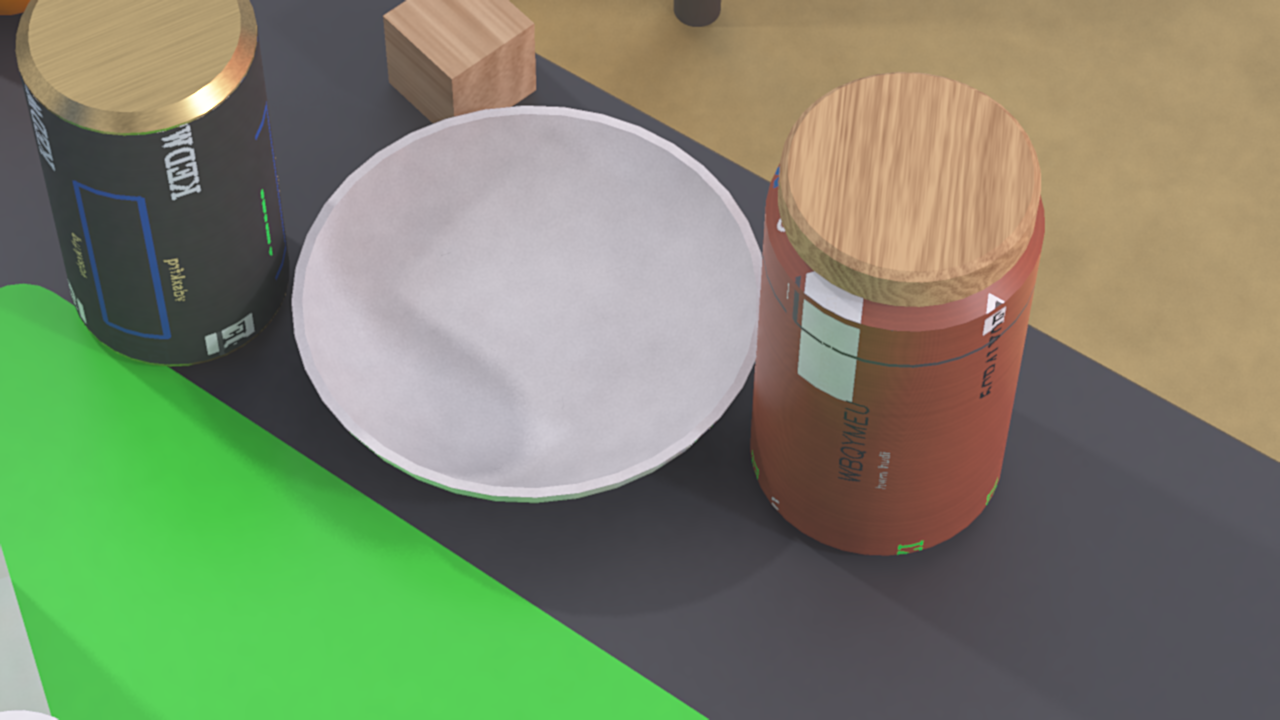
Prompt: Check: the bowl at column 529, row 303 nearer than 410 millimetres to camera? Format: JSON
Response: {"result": false}

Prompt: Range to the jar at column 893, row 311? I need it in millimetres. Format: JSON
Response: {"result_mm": 872}

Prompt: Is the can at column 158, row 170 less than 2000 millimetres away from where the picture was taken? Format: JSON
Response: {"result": true}

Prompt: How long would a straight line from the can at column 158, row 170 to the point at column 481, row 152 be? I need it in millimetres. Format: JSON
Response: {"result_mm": 131}

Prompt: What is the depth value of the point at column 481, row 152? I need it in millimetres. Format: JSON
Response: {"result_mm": 1024}

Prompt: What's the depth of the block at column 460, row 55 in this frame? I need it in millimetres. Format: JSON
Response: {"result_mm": 1034}

